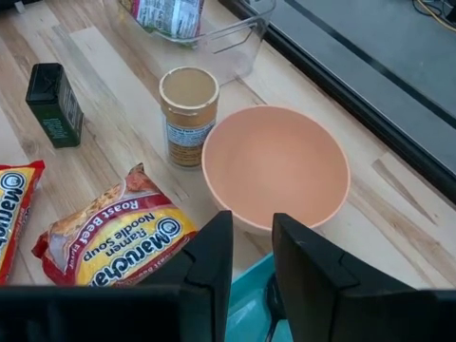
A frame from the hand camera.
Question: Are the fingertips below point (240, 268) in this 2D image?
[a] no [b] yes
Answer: [a]

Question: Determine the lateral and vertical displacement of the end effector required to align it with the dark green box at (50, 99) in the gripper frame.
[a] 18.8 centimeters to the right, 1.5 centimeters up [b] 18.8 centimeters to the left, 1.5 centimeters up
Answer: [b]

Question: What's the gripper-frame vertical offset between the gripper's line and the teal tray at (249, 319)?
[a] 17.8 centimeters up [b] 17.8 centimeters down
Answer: [b]

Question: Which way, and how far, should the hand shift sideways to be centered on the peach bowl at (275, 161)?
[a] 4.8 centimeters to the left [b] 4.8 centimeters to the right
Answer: [b]

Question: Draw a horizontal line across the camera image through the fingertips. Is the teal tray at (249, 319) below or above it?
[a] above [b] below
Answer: [b]

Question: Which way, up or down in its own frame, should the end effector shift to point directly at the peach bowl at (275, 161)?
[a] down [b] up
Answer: [a]

